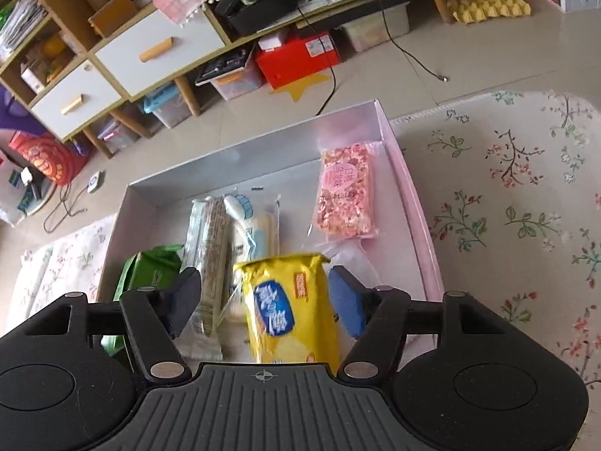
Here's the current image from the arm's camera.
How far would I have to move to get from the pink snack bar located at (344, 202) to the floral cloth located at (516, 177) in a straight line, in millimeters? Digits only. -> 136
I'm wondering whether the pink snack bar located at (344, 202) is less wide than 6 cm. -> Yes.
